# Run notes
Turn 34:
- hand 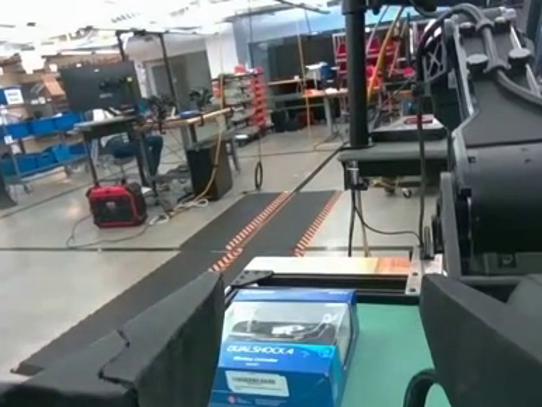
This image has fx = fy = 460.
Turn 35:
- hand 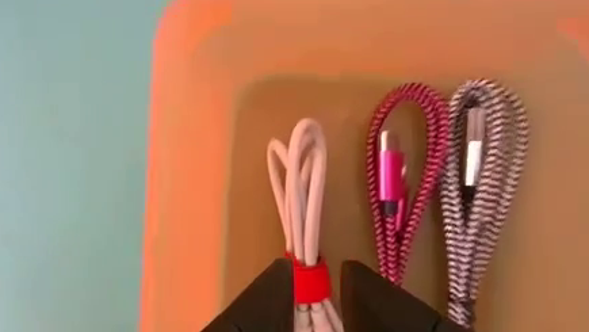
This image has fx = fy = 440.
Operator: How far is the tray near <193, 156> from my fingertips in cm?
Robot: That's about 9.7 centimeters.
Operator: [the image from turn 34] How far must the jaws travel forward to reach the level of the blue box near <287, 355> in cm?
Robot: Something like 32.7 centimeters.
